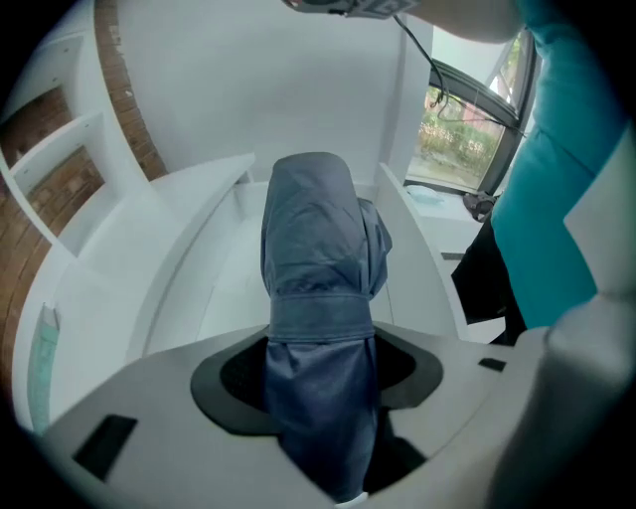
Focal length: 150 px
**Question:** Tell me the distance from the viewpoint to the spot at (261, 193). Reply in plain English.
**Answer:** Depth: 27.4 cm.

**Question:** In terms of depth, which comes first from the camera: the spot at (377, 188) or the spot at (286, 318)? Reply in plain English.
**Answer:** It looks like the spot at (286, 318) is nearer.

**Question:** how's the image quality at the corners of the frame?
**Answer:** dark and vignetted

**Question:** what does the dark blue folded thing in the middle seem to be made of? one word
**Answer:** Fabric

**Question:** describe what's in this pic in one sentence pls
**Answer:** A wide-angle view of a folded dark blue item, likely an umbrella, at the gripper in front of a white open container, with white shelving and brick on the left and a person in a teal sleeve near a window on the right.

